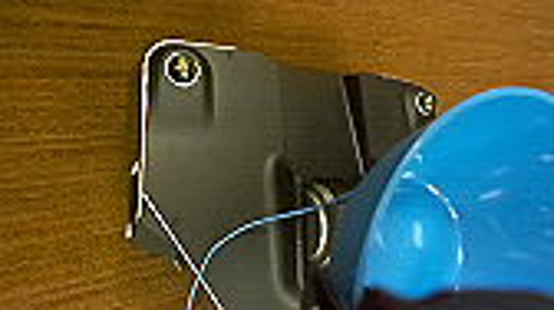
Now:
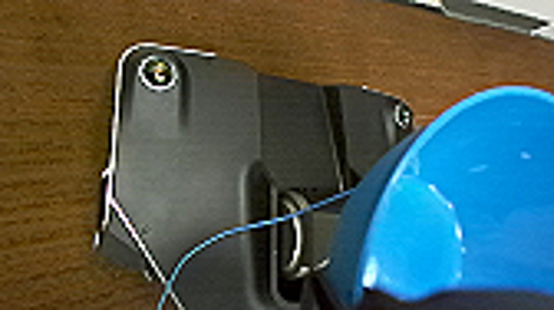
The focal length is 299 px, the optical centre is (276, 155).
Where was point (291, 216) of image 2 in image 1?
[317, 206]
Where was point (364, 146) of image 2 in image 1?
[386, 136]
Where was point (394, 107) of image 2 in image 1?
[416, 93]
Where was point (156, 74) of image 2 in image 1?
[181, 71]
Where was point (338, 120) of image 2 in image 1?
[358, 110]
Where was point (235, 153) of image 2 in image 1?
[259, 146]
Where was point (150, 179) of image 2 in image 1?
[178, 174]
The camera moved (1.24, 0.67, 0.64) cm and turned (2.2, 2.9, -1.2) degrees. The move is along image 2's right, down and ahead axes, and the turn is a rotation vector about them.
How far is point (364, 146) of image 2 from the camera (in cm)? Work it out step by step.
In image 1: (386, 136)
Lens distortion: small
Without the rotation = (386, 136) rotated by (-2.2, -2.9, 1.2) degrees = (369, 150)
Disparity in x = 369 - 364 = 5 px, too small to triangulate
Depth ~ 63.1 cm
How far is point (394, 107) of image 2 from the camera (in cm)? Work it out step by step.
In image 1: (416, 93)
Lens distortion: small
Without the rotation = (416, 93) rotated by (-2.2, -2.9, 1.2) degrees = (398, 109)
Disparity in x = 398 - 394 = 4 px, too small to triangulate
Depth ~ 70.0 cm
